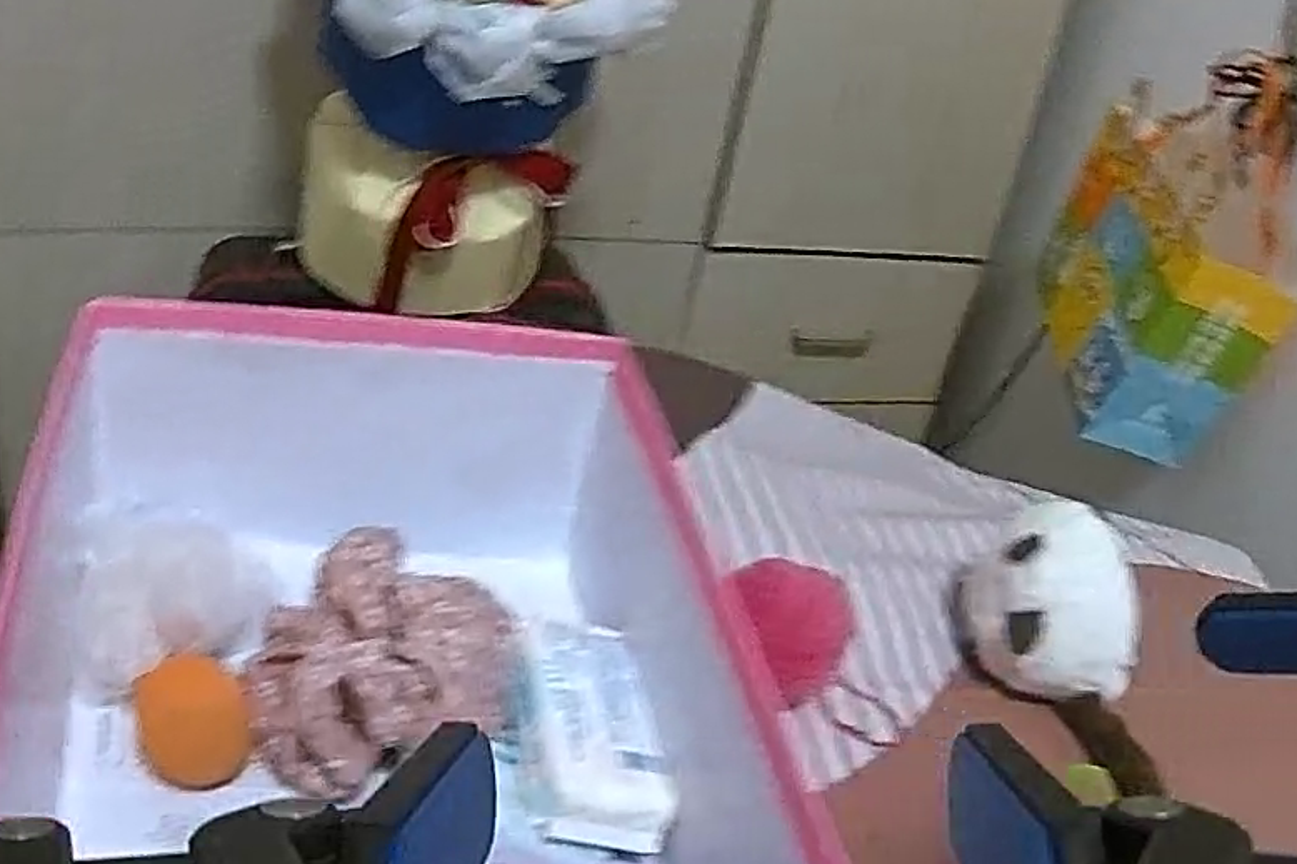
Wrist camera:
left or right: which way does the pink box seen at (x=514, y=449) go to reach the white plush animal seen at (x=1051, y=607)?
right
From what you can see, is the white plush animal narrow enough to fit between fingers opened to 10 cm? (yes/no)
yes
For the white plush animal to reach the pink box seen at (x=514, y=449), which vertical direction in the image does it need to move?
up
